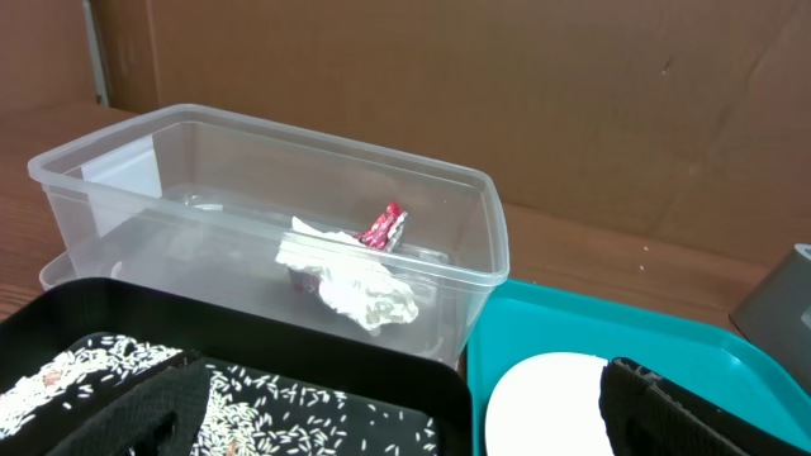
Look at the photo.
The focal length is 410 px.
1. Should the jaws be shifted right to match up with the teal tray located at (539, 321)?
yes
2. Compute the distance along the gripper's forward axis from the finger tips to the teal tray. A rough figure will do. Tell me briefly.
About 0.24 m along the axis.
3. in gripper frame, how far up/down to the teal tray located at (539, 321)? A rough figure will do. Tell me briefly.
Move 0.18 m down.
